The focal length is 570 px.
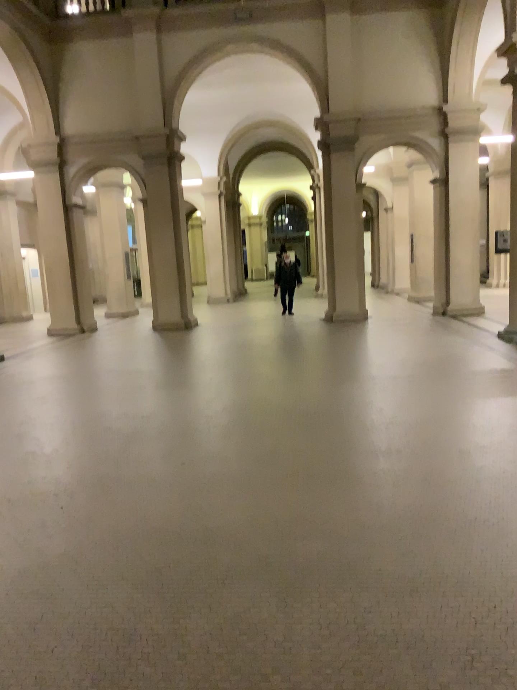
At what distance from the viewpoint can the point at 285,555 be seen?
3088mm

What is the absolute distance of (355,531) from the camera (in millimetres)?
3305

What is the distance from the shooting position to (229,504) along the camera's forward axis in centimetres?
377

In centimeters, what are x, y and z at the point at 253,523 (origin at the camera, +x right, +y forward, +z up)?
(-3, 348, -113)

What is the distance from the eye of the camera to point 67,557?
3.21 meters

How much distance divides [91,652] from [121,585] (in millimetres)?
522

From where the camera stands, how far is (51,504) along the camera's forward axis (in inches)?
155

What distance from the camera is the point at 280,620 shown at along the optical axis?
8.35ft

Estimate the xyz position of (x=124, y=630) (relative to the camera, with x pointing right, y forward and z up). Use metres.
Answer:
(-0.59, 2.53, -1.29)

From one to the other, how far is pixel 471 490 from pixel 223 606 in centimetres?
189

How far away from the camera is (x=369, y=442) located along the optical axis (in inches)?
188

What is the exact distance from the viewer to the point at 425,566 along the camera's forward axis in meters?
2.92

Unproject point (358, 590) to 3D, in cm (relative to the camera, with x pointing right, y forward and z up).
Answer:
(48, 275, -121)

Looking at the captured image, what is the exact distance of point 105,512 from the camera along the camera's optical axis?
12.3 ft

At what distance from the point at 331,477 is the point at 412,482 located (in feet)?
1.86
